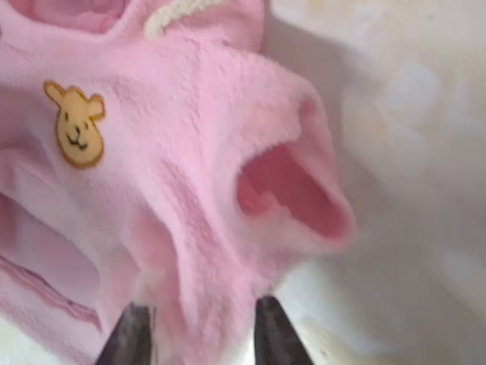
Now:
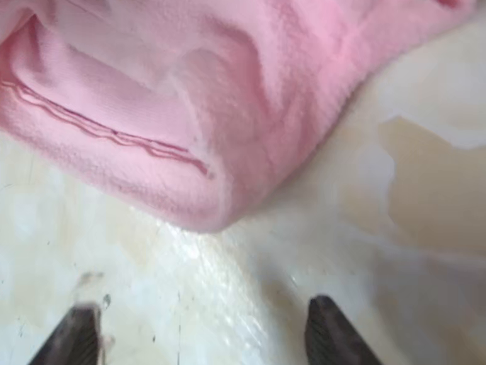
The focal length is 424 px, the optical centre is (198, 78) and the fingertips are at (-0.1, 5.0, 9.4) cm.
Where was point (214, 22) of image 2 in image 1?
[146, 214]
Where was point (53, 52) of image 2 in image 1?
[14, 216]
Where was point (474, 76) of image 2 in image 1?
[367, 284]
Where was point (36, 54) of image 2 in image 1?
[1, 217]
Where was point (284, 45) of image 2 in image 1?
[197, 262]
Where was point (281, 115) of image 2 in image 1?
[199, 328]
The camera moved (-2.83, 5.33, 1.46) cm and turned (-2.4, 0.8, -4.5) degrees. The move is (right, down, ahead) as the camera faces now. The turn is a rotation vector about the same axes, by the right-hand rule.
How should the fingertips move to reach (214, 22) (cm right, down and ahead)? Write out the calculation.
Same point in image 1: (146, 214)
Lens distortion: small
With the camera's turn undone = (146, 214) rotated by (2.4, -0.8, 4.5) degrees = (131, 190)
Disparity in y = 190 - 22 = 168 px
Pixels from centre = 190 - 78 = 112 px
Depth = (focal length * move down - pixels from centre * move ahead) / disparity = (424 * 5.33 - 112 * 1.46) / 168 = (2259.92 - 163.52) / 168 = 2096.4 / 168 = 12.5 cm
Right of the camera = (x - centre x) * depth / focal length = (214 - 198) * 12.5 / 424 = 0.5 cm
Down from the camera = (y - centre y) * depth / focal length = (22 - 78) * 12.5 / 424 = -1.7 cm
Offset = (right, down, depth) - fingertips = (0.5, -1.7, 12.5) - (-0.1, 5.0, 9.4) = (0.6, -6.7, 3.1) cm
Between the fingers? no
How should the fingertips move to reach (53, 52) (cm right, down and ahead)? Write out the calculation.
Same point in image 1: (14, 216)
Lens distortion: small, but non-square pixels can throw off triangulation
Estimated depth: about 17.7 cm
Right of the camera = (x - centre x) * depth / focal length = (53 - 198) * 17.7 / 424 = -6.1 cm
Down from the camera = (y - centre y) * depth / focal length = (52 - 78) * 17.7 / 424 = -1.1 cm
Offset = (right, down, depth) - fingertips = (-6.1, -1.1, 17.7) - (-0.1, 5.0, 9.4) = (-6.0, -6.1, 8.3) cm
Between the fingers? no
